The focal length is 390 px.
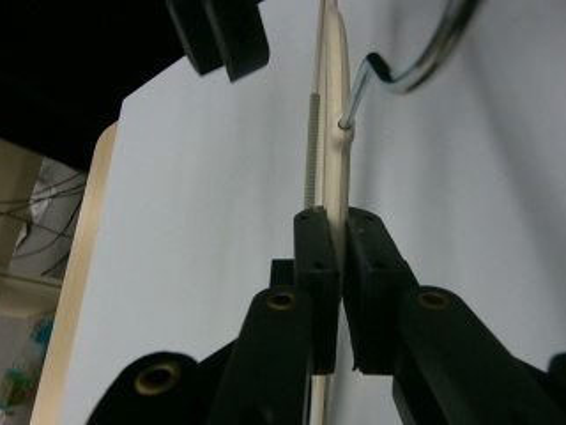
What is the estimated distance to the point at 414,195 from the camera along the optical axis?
0.744ft

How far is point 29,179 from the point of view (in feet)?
4.919

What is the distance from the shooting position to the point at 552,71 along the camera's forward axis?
0.203 meters

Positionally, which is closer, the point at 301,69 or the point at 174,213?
the point at 301,69

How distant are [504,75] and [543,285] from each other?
125 mm

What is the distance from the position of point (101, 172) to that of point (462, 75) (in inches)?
18.47

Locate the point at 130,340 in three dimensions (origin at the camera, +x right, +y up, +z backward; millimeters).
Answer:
(-133, -112, -341)

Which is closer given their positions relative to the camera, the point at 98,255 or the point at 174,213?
the point at 174,213

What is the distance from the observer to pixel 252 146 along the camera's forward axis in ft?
1.098

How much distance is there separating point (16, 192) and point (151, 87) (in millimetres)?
1266

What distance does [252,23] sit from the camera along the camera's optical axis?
0.582ft

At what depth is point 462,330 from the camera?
6.3 cm

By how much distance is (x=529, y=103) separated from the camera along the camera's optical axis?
20.5 cm

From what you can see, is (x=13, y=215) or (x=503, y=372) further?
(x=13, y=215)

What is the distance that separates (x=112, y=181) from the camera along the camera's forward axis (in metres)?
0.468

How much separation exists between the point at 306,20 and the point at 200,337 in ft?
0.951

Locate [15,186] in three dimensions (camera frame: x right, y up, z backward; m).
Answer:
(-0.988, 0.095, -1.461)

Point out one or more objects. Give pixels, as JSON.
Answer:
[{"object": "metal hook", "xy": [404, 85]}]
